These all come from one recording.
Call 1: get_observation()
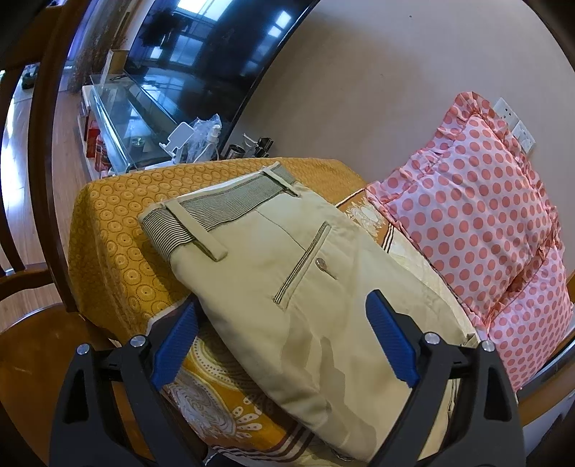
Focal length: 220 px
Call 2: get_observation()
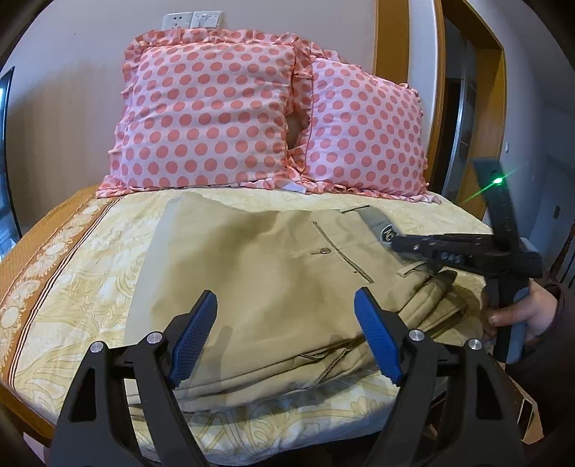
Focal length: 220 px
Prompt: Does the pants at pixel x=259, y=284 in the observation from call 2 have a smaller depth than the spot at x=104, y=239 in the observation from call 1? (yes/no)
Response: no

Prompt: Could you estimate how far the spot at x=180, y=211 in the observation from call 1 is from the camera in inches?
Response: 4.9

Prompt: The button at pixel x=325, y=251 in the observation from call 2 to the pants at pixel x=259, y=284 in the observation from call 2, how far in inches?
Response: 3.9

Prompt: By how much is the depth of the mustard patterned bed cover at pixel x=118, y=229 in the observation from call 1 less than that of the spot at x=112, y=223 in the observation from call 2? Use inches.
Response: 6.5

